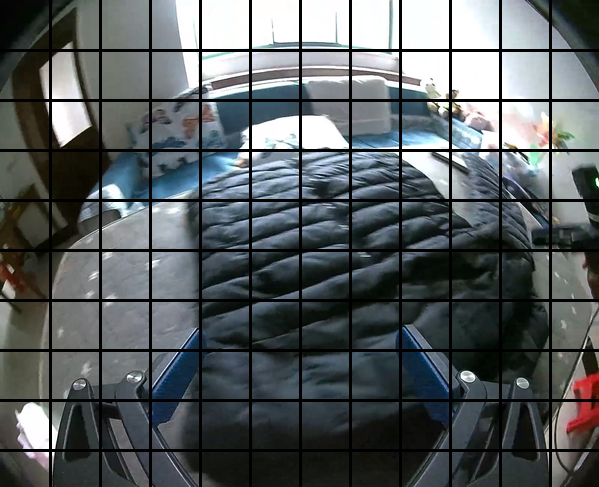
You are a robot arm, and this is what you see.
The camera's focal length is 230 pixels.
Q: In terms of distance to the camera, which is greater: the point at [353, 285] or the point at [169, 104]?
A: The point at [169, 104]
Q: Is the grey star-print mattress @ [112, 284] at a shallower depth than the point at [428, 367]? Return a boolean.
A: False
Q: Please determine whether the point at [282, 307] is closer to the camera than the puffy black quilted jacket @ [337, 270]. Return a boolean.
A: True
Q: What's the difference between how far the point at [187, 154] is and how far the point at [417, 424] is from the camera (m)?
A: 1.078 m
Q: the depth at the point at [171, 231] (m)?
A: 0.358 m
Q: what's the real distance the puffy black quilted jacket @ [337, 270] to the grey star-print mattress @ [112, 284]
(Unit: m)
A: 0.361 m
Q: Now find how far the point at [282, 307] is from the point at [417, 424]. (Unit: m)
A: 0.160 m
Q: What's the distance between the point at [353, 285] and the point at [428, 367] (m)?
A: 0.150 m
